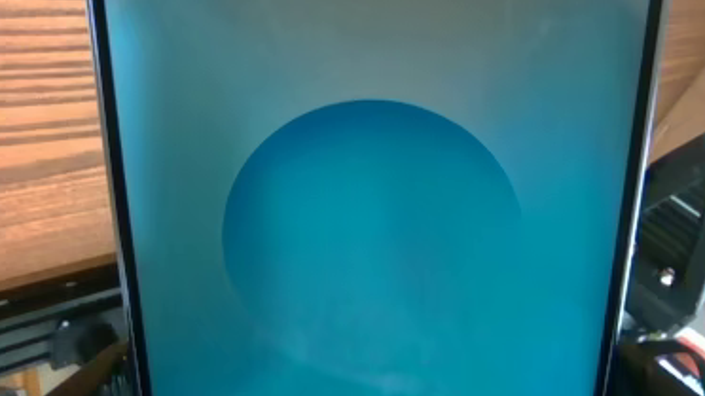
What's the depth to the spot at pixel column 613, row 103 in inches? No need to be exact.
3 in

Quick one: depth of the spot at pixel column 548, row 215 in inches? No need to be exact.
3 in

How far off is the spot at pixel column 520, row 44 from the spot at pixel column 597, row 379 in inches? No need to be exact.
2 in

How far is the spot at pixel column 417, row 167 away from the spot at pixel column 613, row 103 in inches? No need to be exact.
1 in

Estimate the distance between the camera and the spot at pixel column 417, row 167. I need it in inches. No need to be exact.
3 in

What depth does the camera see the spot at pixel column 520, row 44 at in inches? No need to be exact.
3 in

